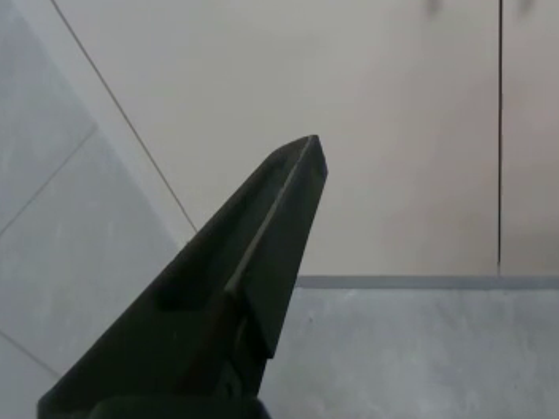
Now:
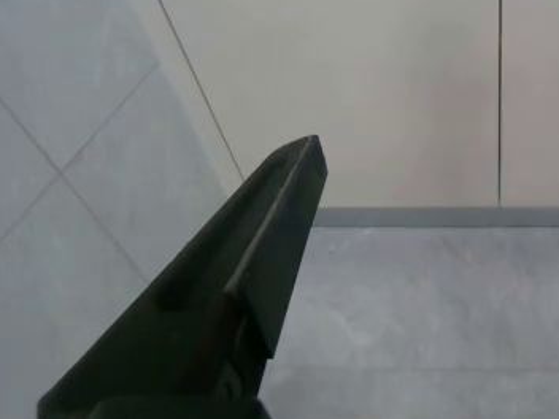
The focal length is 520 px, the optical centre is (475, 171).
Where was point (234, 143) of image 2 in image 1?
[192, 210]
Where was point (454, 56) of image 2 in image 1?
[445, 120]
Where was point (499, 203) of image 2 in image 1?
[498, 272]
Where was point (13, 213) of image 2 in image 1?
out of view
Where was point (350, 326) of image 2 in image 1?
[328, 411]
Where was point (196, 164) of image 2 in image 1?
[147, 235]
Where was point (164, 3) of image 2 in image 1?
[94, 62]
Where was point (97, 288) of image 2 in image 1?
out of view
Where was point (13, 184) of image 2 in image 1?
out of view
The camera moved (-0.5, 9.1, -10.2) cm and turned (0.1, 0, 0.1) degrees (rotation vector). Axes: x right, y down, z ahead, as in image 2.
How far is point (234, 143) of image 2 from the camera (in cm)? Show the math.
Match in image 1: (192, 210)
Lens distortion: small
With the camera's turn undone = (192, 210) rotated by (-0.1, 0, -0.1) degrees = (192, 211)
Shift in y = 211 - 143 = 68 px
Pixels from centre = 211 - 171 = 40 px
Depth = (focal length × move down - pixels from centre × move ahead) / shift = (520 × 9.1 - 40 × (-10.2)) / 68 = (4732 - (-408)) / 68 = 5140 / 68 = 75.6 cm
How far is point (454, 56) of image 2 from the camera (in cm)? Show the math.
Match in image 1: (445, 120)
Lens distortion: small
With the camera's turn undone = (445, 120) rotated by (-0.1, 0, -0.1) degrees = (445, 121)
Shift in y = 121 - 56 = 65 px
Pixels from centre = 121 - 171 = -50 px
Depth = (focal length × move down - pixels from centre × move ahead) / shift = (520 × 9.1 - (-50) × (-10.2)) / 65 = (4732 - 510) / 65 = 4222 / 65 = 65.0 cm
